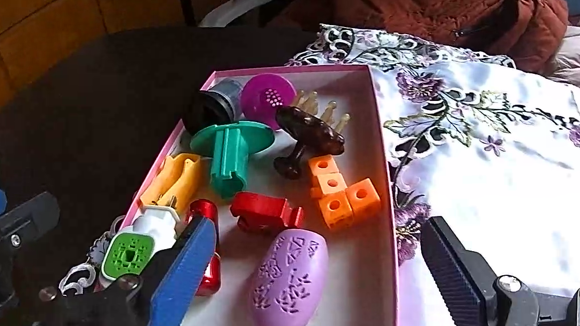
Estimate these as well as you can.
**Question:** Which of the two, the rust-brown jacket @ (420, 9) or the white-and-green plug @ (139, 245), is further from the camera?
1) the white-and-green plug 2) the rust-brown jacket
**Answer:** 2

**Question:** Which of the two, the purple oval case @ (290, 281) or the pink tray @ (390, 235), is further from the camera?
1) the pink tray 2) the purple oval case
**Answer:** 1

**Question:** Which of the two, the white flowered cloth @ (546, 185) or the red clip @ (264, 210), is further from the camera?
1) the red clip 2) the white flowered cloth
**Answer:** 2

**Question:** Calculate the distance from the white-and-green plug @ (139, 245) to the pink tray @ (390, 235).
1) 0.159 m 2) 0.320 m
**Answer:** 1

